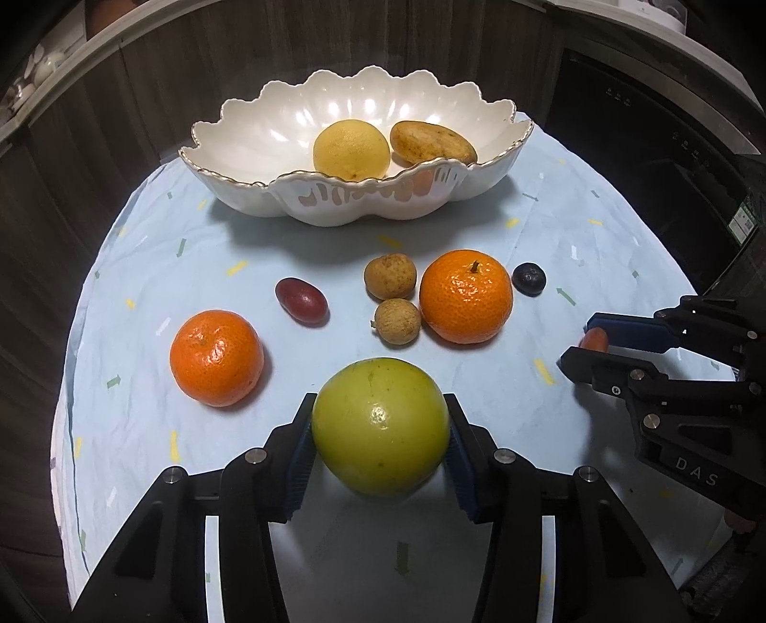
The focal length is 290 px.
Is the claim 'the green apple is nearer the camera than the brown oval fruit at (299, 297)' false?
No

Towing the green apple and the round yellow fruit at (352, 150) away from the lens together, is the round yellow fruit at (352, 150) the trailing one?
No

